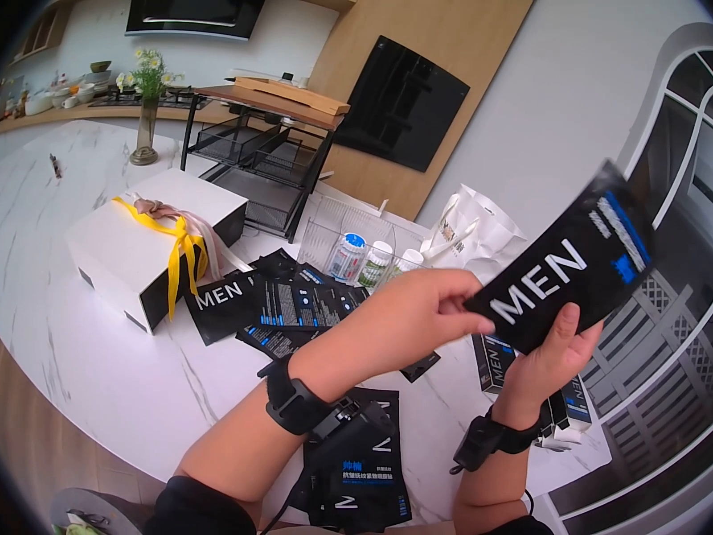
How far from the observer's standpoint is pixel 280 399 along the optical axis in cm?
16.2

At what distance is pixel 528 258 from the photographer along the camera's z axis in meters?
0.157

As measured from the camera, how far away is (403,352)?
0.168 m

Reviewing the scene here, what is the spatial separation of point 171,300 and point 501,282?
0.369 m

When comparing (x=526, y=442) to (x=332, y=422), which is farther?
(x=526, y=442)

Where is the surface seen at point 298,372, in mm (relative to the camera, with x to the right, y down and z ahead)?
(-39, 69, 170)

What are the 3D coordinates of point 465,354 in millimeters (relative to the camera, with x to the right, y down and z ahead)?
(224, 181, 516)

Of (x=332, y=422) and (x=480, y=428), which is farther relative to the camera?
(x=480, y=428)

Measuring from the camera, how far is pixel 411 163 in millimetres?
1653

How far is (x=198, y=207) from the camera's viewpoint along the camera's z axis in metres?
0.393

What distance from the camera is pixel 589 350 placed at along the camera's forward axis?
15.7cm

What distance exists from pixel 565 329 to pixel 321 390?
0.596 feet

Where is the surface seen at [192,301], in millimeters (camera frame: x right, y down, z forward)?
(-251, 51, 361)

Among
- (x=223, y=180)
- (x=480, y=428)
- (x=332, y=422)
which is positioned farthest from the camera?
(x=223, y=180)

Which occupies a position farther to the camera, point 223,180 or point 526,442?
point 223,180

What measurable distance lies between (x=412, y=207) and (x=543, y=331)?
1.607 metres

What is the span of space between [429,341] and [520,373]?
105 mm

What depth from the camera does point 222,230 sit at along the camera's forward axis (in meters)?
0.412

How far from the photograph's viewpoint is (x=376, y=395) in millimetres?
358

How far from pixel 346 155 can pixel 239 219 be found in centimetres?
101.6

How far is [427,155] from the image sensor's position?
154.6 cm

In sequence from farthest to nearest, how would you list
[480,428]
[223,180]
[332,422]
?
[223,180] > [480,428] > [332,422]

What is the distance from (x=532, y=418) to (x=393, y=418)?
19.9 cm
